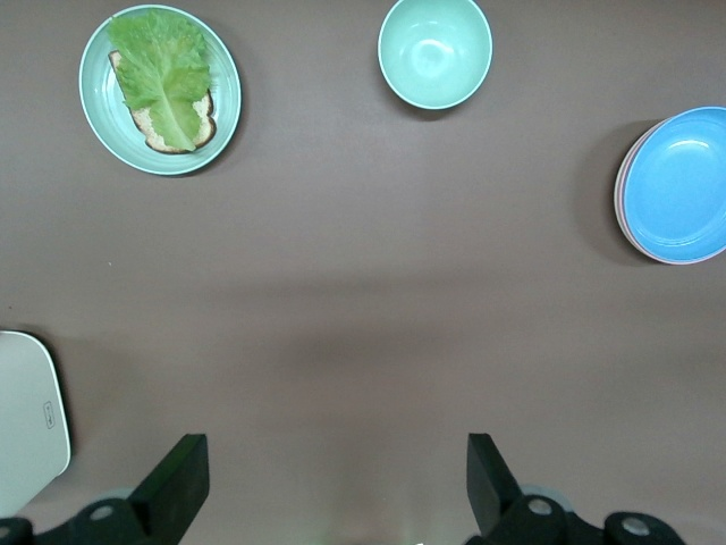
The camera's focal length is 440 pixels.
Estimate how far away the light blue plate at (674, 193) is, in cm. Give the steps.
Physical size: about 19.0 cm
Opposite edges: (674, 117), (674, 263)
Size in pixels = 263 - 117 = 146 px
Depth = focal length * physical size / size in pixels = 440 * 19.0 / 146 = 57.3 cm
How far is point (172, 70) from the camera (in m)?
0.532
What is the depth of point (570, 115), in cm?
57.8
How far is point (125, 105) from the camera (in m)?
0.562
